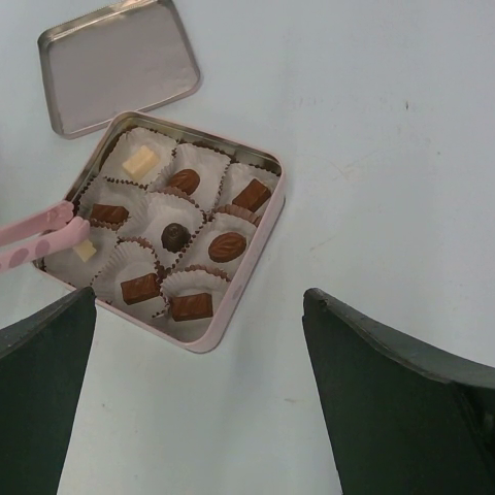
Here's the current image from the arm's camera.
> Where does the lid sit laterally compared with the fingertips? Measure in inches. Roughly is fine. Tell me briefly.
Something like 4 in left.
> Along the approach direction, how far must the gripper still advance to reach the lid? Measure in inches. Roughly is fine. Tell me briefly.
17 in in the pointing direction.
